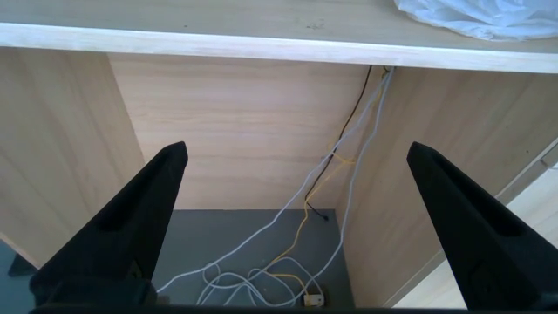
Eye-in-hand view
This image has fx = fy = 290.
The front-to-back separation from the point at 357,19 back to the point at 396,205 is 43.7 centimetres.
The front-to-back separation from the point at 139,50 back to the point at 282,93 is 53.1 centimetres.
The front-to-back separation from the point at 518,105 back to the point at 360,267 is 52.6 centimetres.
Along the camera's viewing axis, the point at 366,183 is 85.9 centimetres out.
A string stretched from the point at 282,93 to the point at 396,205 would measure 40.5 centimetres.
